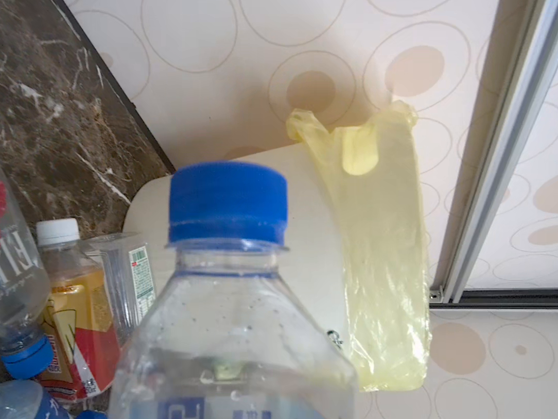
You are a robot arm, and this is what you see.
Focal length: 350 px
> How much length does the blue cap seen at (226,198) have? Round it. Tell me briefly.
close to 3 centimetres
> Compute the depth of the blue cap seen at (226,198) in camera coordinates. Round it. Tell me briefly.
I'd say 8 centimetres.
